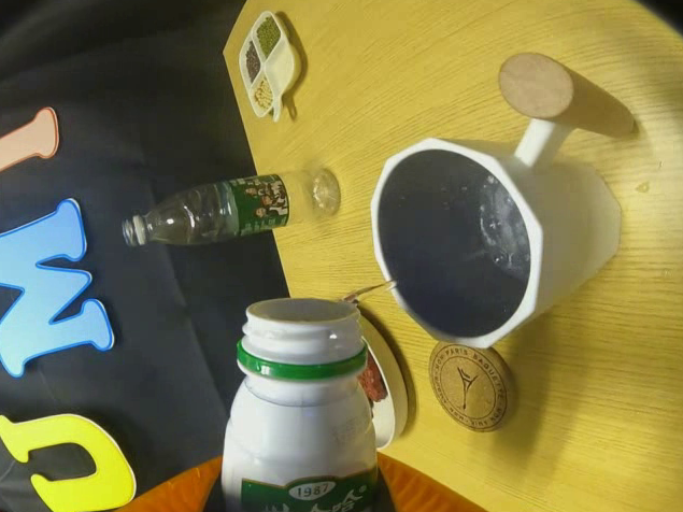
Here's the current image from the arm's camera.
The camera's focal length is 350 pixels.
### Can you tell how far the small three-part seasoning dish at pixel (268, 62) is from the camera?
0.386 m

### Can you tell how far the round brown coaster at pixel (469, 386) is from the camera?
0.261 m

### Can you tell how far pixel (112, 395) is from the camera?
0.535 m

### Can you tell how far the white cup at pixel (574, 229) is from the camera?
0.110 m

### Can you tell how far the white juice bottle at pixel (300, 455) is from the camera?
0.085 m

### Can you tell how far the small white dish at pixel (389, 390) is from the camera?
0.332 m

